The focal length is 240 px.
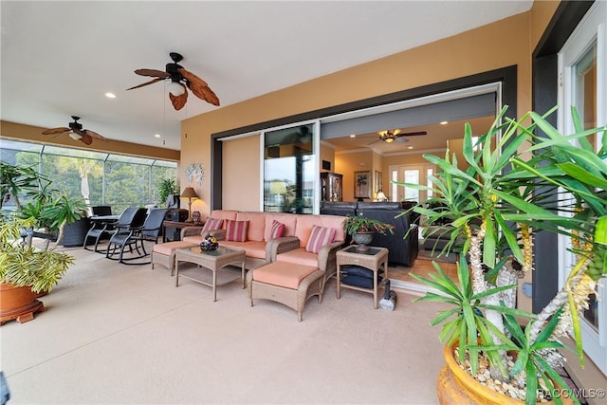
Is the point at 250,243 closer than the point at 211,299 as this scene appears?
No

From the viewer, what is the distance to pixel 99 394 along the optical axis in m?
1.43

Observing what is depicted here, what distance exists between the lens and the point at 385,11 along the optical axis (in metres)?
2.55

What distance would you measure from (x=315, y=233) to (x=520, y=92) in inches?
107

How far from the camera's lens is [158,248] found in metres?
3.61

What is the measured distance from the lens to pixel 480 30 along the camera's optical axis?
2730mm

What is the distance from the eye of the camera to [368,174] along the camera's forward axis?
867 centimetres

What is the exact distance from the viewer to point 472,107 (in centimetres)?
306

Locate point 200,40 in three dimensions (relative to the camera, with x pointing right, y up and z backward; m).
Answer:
(-1.29, 2.03, -3.03)

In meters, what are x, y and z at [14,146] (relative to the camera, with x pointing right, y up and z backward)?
(-7.90, 1.53, -6.63)

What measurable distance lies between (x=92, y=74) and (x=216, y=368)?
15.9 ft

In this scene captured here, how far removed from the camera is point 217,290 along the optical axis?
10.0 ft

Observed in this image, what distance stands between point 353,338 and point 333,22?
10.6 feet

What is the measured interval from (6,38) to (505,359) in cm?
568

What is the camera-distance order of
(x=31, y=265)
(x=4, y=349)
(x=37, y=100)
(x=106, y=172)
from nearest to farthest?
1. (x=4, y=349)
2. (x=31, y=265)
3. (x=37, y=100)
4. (x=106, y=172)

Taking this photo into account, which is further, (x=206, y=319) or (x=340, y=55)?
(x=340, y=55)

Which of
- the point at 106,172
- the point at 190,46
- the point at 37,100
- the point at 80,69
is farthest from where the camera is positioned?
the point at 106,172

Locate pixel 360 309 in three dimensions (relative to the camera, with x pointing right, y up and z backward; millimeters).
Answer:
(610, -1140, -2578)

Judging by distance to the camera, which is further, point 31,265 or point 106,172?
point 106,172

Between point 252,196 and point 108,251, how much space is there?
2.85m

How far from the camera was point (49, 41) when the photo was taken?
10.1 feet

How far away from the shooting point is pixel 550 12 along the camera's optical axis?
1.93 metres

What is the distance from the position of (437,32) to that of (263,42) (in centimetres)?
209
